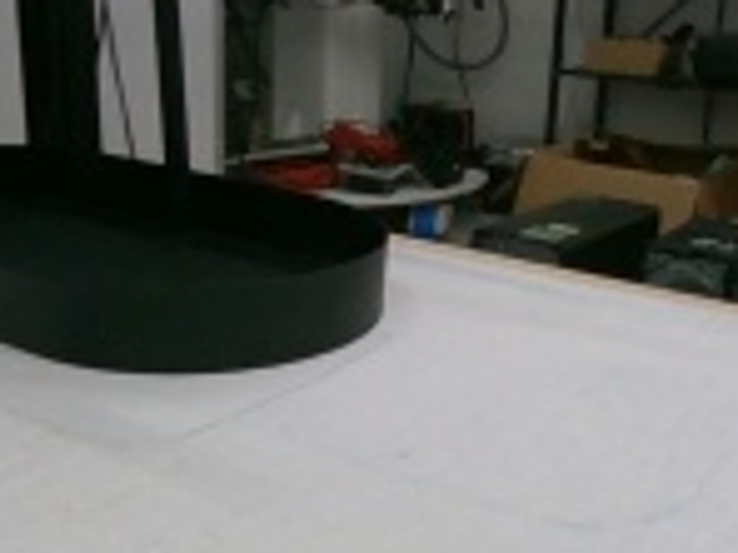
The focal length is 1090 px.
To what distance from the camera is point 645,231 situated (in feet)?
6.40

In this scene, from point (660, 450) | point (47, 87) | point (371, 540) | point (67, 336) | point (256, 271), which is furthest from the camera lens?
point (47, 87)

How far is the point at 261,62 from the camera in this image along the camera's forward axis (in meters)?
3.26

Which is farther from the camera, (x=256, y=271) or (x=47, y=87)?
(x=47, y=87)

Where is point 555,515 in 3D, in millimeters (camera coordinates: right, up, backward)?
(48, -62, -274)

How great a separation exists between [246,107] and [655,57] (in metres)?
1.20

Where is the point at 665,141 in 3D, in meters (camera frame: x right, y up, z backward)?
(0.894, 0.400, -3.320)

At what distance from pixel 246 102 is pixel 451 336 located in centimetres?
295.3

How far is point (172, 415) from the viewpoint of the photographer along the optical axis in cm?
32.6

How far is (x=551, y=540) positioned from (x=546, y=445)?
5.5cm

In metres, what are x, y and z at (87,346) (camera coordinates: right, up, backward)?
(-0.094, -0.024, -0.359)

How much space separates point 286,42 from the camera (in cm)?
329.1

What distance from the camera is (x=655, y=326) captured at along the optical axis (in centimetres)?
41.6

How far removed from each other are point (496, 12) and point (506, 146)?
1.382ft

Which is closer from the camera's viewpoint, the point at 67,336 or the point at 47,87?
the point at 67,336

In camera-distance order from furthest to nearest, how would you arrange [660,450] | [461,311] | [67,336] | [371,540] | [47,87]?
[47,87]
[461,311]
[67,336]
[660,450]
[371,540]

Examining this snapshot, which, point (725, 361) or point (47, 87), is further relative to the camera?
point (47, 87)

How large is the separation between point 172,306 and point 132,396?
0.03 metres

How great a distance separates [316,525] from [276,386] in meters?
0.09

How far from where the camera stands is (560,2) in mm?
3305

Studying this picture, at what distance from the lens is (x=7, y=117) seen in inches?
74.13

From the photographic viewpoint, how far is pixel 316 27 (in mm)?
3235

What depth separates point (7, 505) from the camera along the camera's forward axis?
0.27m
